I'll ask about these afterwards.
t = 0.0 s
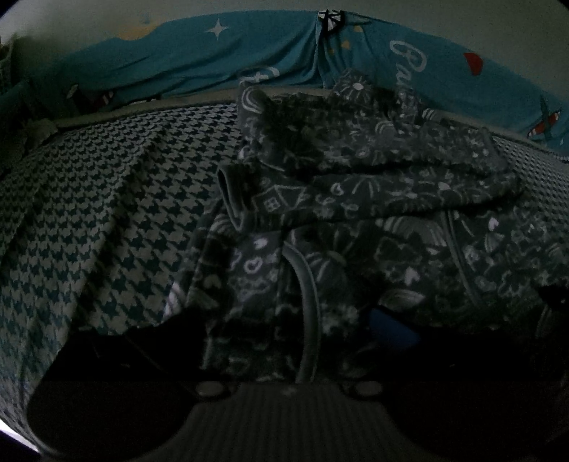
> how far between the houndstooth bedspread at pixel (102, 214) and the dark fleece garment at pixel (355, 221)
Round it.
Approximately 0.25 metres.
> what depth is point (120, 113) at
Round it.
It's 0.41 metres away.
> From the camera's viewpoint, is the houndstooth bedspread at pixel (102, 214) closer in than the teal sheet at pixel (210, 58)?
Yes.
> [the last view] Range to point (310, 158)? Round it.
Close to 0.25 metres.
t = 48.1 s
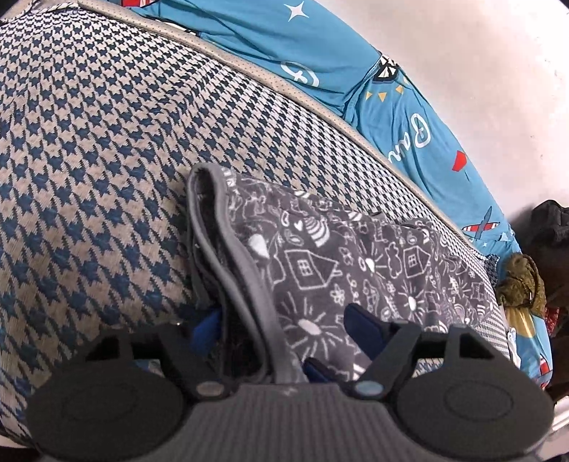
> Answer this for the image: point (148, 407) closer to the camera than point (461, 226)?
Yes.
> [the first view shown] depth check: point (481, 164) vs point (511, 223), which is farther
Point (481, 164).
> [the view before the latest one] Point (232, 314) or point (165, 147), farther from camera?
Point (165, 147) is the more distant one.
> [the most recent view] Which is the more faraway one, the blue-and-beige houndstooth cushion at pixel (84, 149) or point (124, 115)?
It would be point (124, 115).
